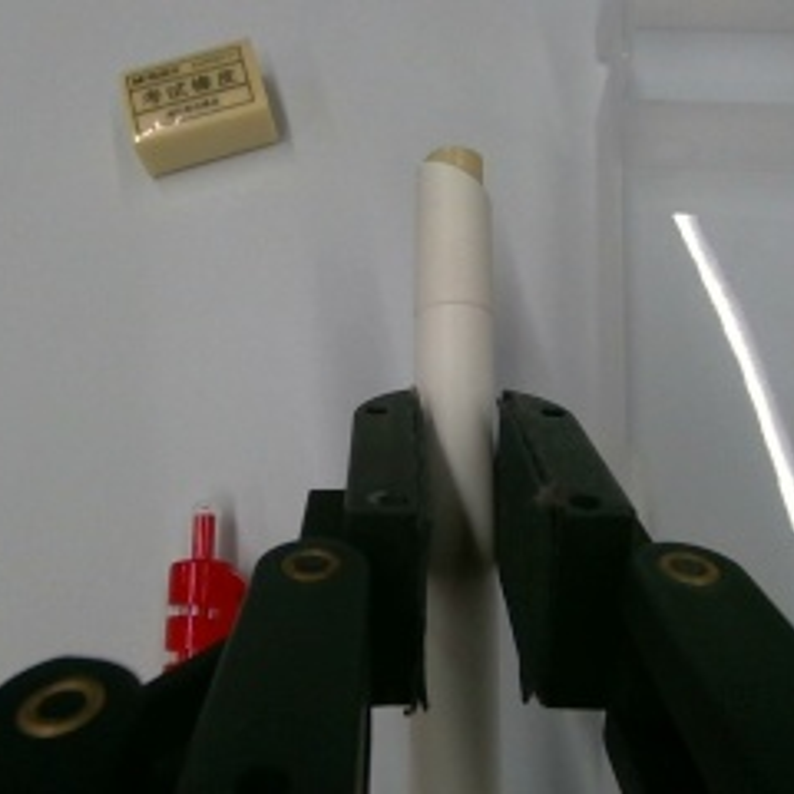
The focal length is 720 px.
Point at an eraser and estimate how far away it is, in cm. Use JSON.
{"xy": [193, 97], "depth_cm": 16.2}
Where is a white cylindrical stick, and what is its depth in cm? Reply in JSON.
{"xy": [458, 722], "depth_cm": 8.5}
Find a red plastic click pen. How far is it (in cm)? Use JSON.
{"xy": [203, 580], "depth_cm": 12.8}
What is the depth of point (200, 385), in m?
0.153
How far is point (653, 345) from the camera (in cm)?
14.8
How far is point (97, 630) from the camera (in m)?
0.137
